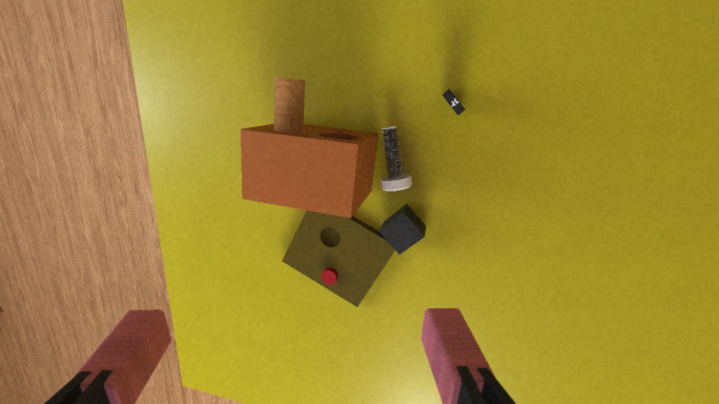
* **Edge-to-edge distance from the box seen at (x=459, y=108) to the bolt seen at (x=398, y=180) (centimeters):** 5.9 centimetres
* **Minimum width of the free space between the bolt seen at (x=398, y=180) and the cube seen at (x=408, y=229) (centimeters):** 2.7 centimetres
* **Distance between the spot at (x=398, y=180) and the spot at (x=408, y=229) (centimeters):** 6.3 centimetres
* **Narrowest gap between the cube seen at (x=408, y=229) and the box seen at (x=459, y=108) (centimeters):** 12.5 centimetres
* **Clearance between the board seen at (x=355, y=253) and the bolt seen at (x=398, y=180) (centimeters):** 6.2 centimetres
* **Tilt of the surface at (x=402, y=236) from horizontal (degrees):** 0°
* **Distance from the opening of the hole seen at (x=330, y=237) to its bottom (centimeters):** 0.9 centimetres
